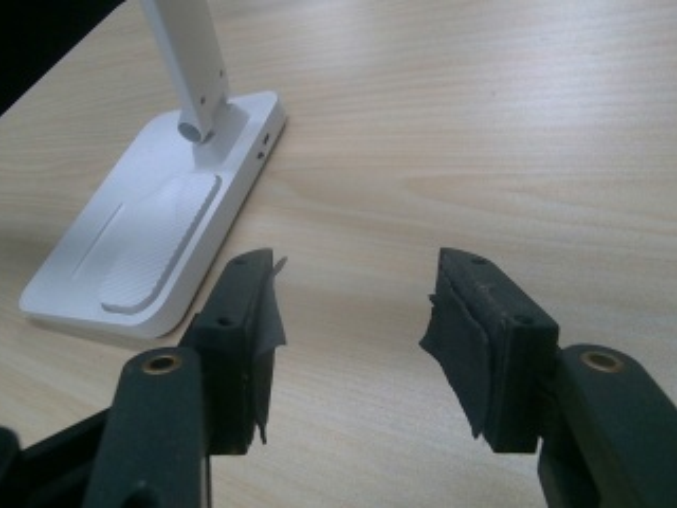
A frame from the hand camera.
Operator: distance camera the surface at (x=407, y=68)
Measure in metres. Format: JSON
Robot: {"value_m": 0.285}
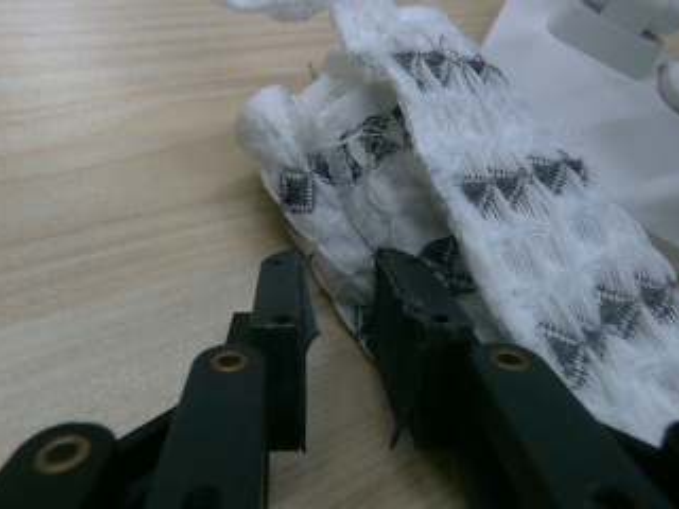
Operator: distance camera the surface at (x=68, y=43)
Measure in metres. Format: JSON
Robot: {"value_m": 0.138}
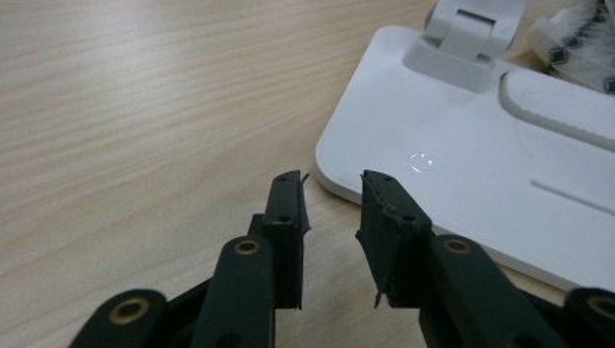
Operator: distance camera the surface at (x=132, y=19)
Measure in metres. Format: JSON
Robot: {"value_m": 0.191}
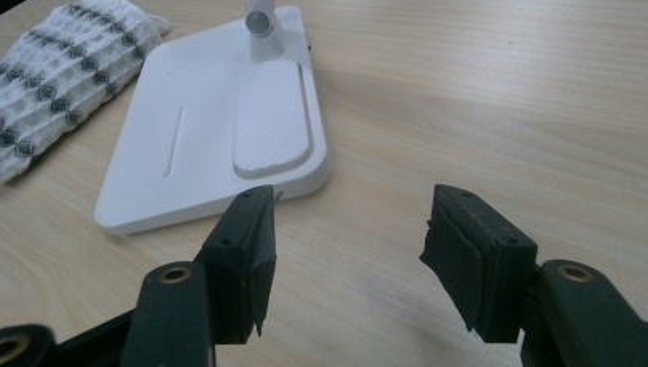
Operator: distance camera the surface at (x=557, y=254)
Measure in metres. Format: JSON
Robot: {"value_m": 0.135}
